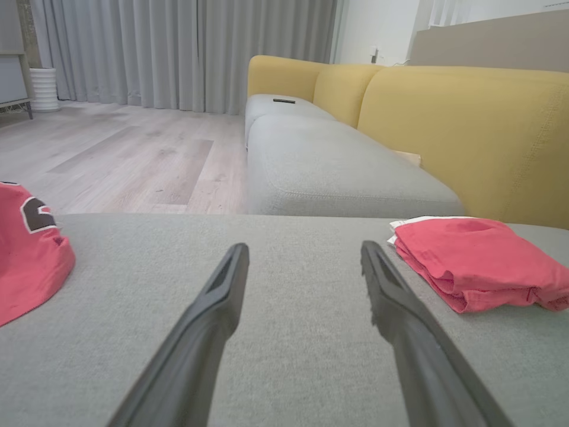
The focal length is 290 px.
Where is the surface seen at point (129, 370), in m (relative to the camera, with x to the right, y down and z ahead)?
(-0.114, 0.115, 0.211)

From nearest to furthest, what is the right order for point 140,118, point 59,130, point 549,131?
point 549,131
point 59,130
point 140,118

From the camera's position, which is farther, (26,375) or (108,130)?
(108,130)

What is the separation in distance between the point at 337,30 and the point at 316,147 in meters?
2.92

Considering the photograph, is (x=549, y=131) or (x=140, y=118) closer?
(x=549, y=131)

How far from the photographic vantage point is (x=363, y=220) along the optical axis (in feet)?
1.58

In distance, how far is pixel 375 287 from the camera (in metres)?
0.09

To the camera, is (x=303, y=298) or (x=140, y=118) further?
(x=140, y=118)

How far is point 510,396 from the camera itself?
208 mm

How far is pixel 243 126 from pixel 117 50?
1.65m

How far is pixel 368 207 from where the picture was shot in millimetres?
699

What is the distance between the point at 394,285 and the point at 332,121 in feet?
5.31

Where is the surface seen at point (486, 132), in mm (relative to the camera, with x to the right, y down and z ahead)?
(551, -222, 753)

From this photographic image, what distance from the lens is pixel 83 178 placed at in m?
1.47

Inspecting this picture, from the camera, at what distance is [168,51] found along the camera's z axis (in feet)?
10.81

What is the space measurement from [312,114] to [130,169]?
106.2 centimetres

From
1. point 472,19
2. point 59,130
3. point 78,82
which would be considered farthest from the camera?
point 78,82

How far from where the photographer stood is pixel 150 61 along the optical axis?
3336 mm

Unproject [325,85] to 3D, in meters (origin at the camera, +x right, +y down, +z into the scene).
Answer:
(0.337, -1.037, 2.373)

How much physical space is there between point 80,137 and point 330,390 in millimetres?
2463

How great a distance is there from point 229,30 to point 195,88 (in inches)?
28.73

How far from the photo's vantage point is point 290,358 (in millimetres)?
227

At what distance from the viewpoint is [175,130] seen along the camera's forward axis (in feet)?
8.47
